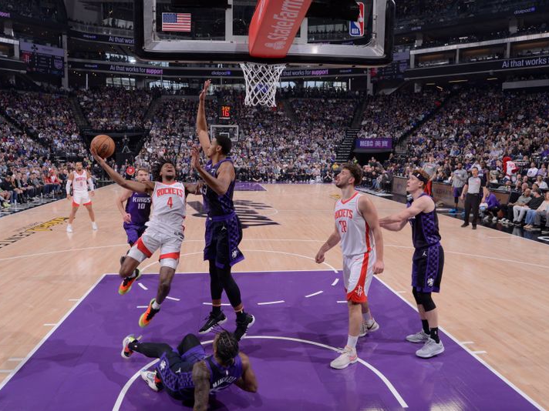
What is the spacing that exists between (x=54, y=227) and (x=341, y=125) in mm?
27400

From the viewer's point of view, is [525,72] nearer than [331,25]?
No

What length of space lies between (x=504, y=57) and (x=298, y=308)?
3183cm

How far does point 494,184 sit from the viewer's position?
623 inches

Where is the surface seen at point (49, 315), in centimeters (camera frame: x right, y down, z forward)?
(-273, 135, 538)

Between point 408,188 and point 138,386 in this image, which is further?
point 408,188

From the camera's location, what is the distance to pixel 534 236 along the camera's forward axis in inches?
442

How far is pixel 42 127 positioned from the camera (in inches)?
1170

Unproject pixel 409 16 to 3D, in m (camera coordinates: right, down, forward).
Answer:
(10.32, -14.45, 34.60)

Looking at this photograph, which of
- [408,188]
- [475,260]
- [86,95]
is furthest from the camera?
[86,95]

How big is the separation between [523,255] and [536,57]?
23.6 meters

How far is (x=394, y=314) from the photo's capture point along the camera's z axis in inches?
221

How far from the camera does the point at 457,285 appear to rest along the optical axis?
23.0 ft

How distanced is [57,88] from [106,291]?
112ft

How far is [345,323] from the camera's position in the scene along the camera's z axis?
5.30 m

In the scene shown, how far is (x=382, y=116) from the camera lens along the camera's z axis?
3451 cm

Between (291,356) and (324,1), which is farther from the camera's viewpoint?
(324,1)

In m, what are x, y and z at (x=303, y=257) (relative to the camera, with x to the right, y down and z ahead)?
(0.56, 1.01, 8.72)

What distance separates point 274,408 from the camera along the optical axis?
137 inches

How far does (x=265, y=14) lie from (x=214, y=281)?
12.6 ft

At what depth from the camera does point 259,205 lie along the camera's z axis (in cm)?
1638

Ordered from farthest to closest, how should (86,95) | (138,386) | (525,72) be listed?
1. (86,95)
2. (525,72)
3. (138,386)

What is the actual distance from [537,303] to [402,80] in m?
32.2
